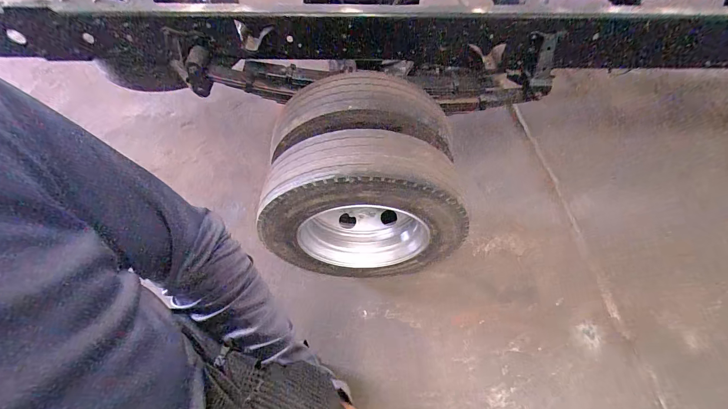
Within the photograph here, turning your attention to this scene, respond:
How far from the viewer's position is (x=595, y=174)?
166.0cm

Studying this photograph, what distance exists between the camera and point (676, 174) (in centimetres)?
158.8

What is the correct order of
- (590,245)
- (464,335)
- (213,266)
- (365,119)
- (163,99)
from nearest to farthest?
(213,266) → (365,119) → (464,335) → (590,245) → (163,99)

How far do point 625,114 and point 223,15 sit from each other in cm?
178.9

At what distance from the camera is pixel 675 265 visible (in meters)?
1.54

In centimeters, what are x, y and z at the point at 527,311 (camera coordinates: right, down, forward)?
(70.6, 46.3, 142.0)

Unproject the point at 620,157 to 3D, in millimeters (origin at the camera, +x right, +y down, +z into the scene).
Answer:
(1279, -233, 1646)

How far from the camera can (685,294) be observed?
1.48 metres

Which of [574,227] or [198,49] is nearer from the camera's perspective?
[198,49]

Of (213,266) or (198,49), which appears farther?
(198,49)

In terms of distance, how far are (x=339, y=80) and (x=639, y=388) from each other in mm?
1579

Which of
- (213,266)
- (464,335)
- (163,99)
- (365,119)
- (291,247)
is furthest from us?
(163,99)

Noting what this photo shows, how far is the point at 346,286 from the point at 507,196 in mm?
915

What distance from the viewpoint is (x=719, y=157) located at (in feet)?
4.96

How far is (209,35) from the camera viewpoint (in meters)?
1.17

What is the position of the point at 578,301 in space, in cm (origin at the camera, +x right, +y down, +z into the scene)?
(94.2, 42.4, 144.8)

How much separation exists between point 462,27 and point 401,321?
116.3 cm

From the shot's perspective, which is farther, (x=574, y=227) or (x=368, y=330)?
(x=574, y=227)

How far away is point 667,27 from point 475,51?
707 mm

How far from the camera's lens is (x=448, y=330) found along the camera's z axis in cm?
135.9

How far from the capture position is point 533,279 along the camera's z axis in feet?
4.96

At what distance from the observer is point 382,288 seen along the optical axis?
1.43 metres

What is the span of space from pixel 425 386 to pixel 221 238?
117.1cm
